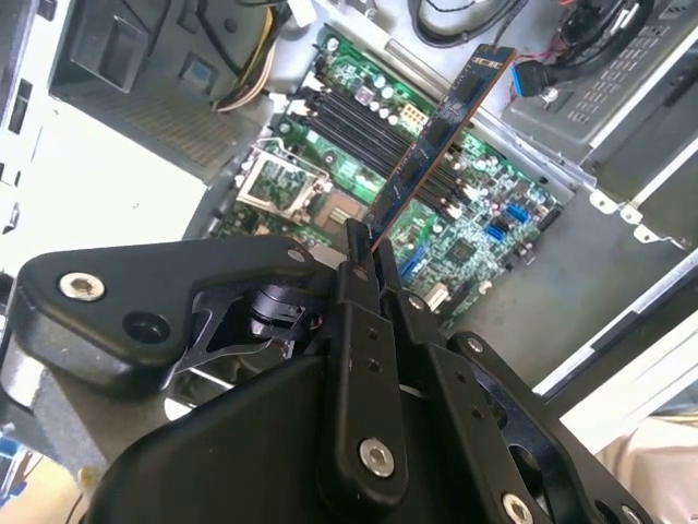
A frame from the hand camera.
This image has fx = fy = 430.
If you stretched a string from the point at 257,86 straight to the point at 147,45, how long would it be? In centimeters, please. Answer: 14.0 centimeters
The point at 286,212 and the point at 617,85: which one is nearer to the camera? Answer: the point at 617,85
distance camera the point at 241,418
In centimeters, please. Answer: 6.7 centimeters
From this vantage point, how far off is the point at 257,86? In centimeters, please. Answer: 33.0 centimeters
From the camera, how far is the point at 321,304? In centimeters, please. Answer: 11.2 centimeters
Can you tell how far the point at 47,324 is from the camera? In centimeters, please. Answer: 6.3 centimeters
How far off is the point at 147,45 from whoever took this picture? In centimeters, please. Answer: 19.6 centimeters
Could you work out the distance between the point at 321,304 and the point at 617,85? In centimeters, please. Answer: 22.0 centimeters
